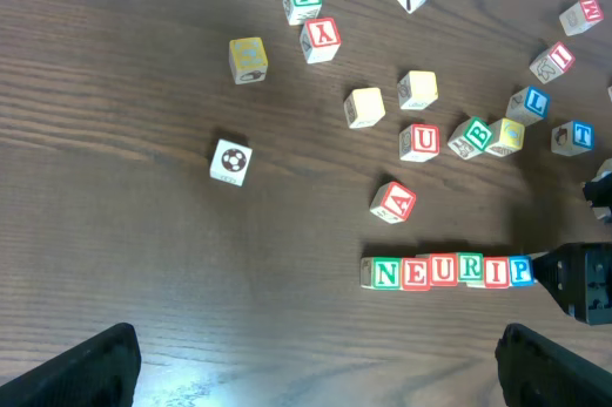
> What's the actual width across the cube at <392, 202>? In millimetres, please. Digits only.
39
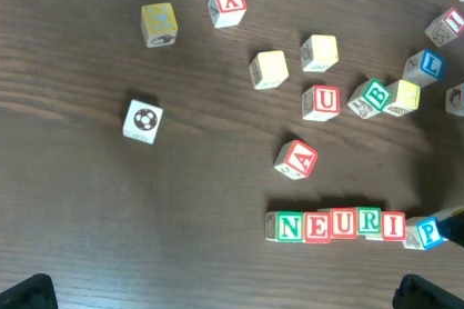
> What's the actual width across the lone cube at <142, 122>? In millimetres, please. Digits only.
30
